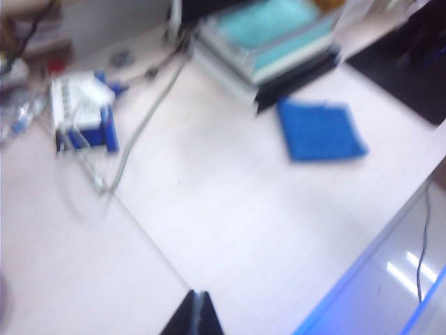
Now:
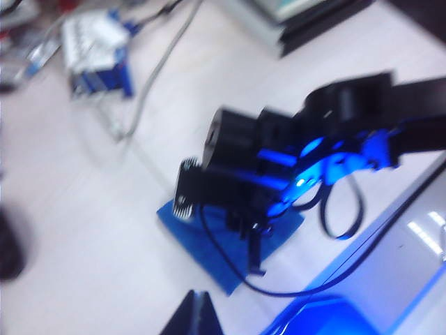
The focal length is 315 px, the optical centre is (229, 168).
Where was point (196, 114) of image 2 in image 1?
[177, 168]
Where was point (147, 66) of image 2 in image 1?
[131, 124]
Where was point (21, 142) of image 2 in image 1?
[3, 198]
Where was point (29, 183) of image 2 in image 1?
[8, 241]
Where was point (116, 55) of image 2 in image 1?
[101, 116]
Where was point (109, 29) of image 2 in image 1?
[95, 90]
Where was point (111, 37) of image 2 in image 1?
[96, 97]
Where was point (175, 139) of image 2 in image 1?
[157, 193]
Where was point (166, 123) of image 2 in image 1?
[149, 177]
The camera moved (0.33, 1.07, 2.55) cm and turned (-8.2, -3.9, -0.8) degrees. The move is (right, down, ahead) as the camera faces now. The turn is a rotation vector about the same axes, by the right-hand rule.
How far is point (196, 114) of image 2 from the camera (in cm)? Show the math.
Same point in image 1: (177, 168)
Lens distortion: small
Without the rotation = (177, 168) rotated by (8.2, 3.9, 0.8) degrees = (199, 122)
Disparity in y = 122 - 114 = 8 px, too small to triangulate
Depth by eye ≈ 54.3 cm
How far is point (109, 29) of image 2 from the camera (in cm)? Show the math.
Same point in image 1: (95, 90)
Lens distortion: small
Without the rotation = (95, 90) rotated by (8.2, 3.9, 0.8) degrees = (115, 41)
Disparity in y = 41 - 29 = 12 px
Pixels from centre = 41 - 168 = -127 px
Depth = (focal length · move down - pixels from centre · move ahead) / disparity = (315 · 1.07 - (-127) · 2.55) / 12 = (337.05 - (-323.85)) / 12 = 660.9 / 12 = 55.1 cm
